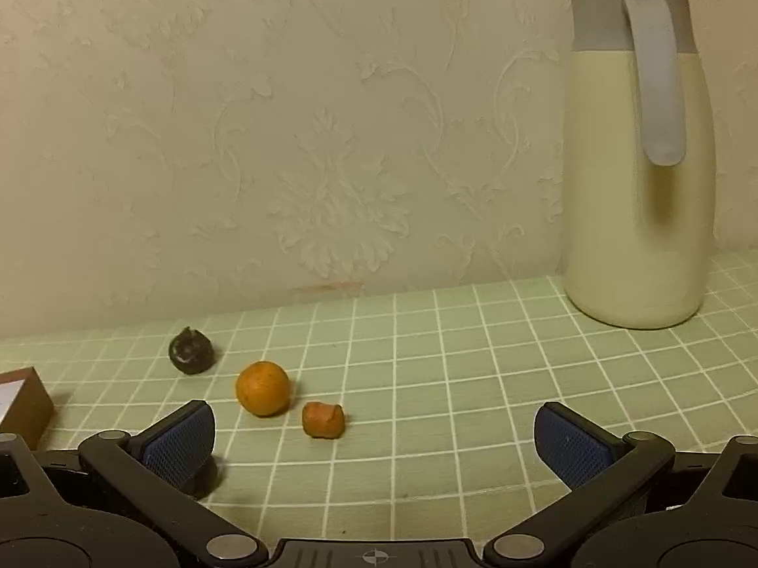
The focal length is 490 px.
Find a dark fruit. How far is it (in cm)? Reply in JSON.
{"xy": [192, 354], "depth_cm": 39.6}
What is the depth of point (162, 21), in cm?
38.6
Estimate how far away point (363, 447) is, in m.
0.300
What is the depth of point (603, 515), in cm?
6.4
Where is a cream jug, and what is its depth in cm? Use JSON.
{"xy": [625, 173], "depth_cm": 30.6}
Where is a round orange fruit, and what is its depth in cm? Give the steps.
Location: (261, 389)
Endpoints: (262, 361), (262, 416)
Apparent span = 416 − 361 = 55 px
Actual span ≈ 3.9 cm
Depth = focal length × actual span ÷ apparent span = 490 × 3.9 ÷ 55 = 34.7 cm
